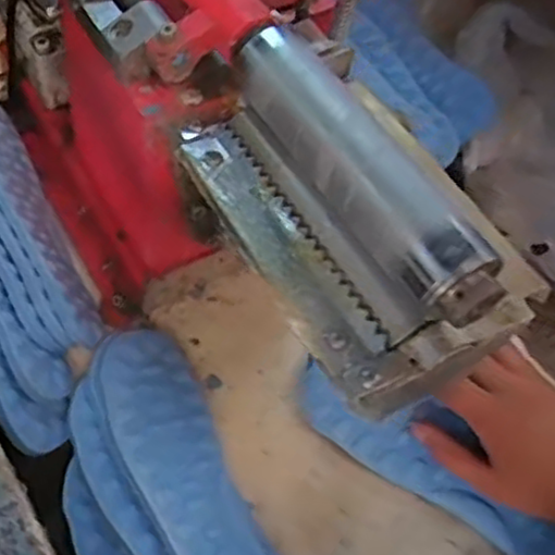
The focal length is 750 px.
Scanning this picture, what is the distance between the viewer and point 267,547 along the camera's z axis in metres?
0.48

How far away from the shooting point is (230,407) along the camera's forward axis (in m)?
0.55

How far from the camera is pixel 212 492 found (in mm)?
473

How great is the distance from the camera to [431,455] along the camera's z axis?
0.53 meters

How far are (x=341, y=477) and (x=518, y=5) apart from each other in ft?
1.30

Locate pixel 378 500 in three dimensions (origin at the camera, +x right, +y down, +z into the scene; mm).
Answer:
(64, 150, 525)

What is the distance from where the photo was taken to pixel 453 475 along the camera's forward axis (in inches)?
20.53

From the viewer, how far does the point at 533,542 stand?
0.51 m

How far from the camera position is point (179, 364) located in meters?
0.52

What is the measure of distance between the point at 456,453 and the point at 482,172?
10.83 inches

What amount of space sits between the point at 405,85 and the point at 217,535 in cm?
41.0

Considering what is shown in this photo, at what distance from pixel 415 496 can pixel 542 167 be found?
33.1 cm

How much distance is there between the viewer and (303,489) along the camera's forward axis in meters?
0.52

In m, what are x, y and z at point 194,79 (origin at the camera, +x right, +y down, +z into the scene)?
(-0.048, -0.111, 0.419)

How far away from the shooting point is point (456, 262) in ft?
1.04

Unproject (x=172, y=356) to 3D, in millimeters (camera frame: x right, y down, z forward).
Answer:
(-76, 56, 525)
